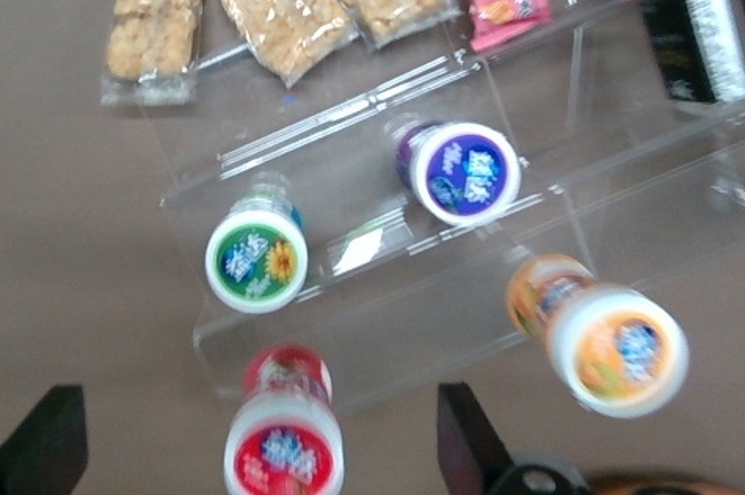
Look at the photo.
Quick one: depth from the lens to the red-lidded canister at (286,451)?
27.5cm
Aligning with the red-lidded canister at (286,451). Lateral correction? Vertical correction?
right by 0.1cm; down by 8.5cm
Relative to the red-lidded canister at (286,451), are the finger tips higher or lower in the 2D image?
higher
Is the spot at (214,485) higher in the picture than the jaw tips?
no
